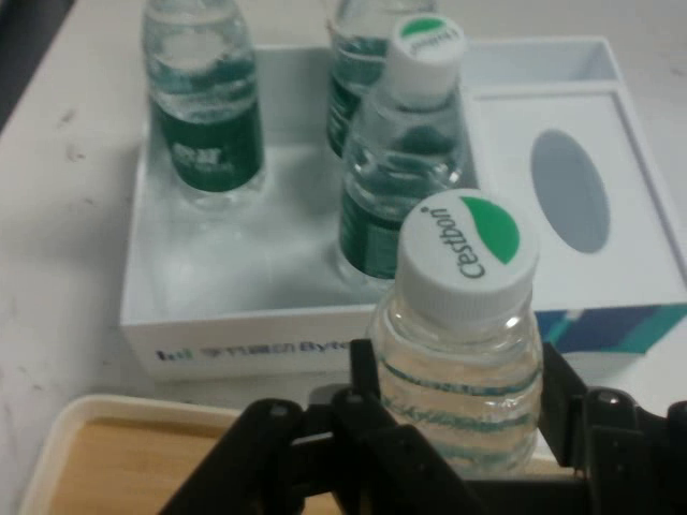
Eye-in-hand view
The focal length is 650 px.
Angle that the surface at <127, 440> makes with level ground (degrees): 2 deg
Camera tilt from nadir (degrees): 32 deg
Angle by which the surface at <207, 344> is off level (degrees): 89 deg
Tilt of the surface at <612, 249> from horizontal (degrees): 2 deg
